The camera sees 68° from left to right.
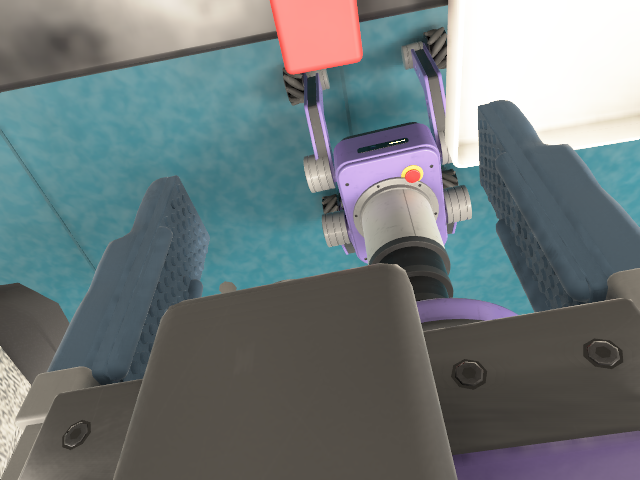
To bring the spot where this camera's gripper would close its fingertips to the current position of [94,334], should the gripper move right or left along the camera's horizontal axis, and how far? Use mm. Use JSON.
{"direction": "left", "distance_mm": 53}

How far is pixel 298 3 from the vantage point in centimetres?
28.6

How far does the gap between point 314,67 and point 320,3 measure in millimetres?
39

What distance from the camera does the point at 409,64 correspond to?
1210 mm

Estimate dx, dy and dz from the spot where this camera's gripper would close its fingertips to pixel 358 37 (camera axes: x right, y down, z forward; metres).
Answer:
(0.021, -0.107, 0.145)

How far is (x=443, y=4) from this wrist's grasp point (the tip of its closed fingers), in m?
0.247

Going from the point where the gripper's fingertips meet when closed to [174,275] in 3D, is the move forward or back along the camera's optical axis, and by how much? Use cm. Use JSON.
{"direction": "back", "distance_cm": 2.1}

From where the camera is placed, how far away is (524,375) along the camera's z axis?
0.065 m

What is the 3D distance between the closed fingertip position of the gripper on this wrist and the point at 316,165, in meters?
0.964

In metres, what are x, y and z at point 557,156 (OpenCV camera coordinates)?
(0.056, -0.020, 0.113)

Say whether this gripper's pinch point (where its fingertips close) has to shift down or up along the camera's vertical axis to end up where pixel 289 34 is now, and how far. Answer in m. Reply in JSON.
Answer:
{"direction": "up", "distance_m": 0.108}

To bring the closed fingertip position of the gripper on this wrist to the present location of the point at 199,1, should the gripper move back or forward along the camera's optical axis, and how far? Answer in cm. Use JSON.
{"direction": "forward", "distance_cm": 17.4}

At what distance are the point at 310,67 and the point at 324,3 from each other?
40mm

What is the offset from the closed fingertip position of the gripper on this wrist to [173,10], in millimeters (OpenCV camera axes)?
(-106, -140, 177)

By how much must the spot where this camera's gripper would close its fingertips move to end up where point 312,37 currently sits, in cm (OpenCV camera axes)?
(-0.8, -10.7, 14.2)

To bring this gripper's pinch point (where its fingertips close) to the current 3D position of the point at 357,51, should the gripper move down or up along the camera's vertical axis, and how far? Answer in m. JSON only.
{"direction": "up", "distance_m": 0.100}

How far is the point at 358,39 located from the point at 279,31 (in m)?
0.050

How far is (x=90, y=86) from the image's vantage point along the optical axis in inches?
51.40

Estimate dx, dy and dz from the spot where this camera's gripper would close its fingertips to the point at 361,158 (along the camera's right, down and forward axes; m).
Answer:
(0.086, -0.155, 0.871)

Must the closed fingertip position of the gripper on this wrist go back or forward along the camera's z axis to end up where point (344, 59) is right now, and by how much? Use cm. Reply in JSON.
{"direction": "forward", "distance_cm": 15.2}
